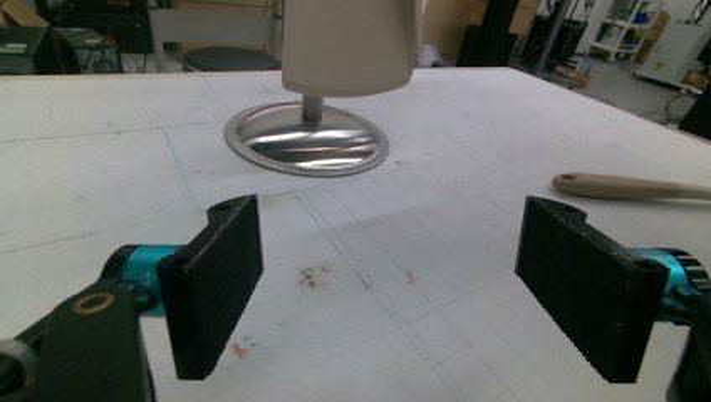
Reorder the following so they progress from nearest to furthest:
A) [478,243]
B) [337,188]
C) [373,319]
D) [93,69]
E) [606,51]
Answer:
1. [373,319]
2. [478,243]
3. [337,188]
4. [93,69]
5. [606,51]

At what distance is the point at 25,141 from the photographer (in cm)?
26.6

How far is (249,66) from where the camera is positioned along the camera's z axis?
1177 mm

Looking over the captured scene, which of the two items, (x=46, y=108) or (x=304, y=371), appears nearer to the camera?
(x=304, y=371)

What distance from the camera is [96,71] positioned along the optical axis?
141.9cm

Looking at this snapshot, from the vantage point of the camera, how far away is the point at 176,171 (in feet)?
0.86

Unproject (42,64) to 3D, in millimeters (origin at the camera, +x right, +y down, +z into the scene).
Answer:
(-1081, -472, 1247)

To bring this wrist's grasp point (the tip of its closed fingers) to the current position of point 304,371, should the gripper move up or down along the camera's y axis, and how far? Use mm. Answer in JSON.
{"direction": "down", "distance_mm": 66}

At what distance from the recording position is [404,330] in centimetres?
18.1

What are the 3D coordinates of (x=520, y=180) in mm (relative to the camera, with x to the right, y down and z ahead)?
(152, -19, 335)

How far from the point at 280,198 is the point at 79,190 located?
0.414 ft

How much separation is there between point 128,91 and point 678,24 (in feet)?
15.11

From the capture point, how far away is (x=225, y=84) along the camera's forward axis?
1.379 feet

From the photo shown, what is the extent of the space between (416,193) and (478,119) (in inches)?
8.50

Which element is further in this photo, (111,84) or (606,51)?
(606,51)

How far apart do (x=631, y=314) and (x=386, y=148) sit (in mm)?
287

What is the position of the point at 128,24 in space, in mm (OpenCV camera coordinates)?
(-1351, -1051, 2142)

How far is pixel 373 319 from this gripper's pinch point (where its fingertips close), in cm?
8.7

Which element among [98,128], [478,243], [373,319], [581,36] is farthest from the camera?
[581,36]

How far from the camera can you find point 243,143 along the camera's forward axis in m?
0.30

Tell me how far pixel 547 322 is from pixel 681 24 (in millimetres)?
4549

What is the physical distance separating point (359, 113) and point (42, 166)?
0.28 meters

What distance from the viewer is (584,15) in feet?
11.77

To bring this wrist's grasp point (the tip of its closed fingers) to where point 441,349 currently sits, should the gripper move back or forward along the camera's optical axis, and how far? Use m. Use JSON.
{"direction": "forward", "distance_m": 0.062}

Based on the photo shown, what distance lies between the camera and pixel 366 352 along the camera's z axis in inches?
6.59

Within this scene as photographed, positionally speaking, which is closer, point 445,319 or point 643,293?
point 643,293

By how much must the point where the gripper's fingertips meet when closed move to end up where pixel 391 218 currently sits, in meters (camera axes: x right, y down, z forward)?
(0.015, 0.005, 0.142)
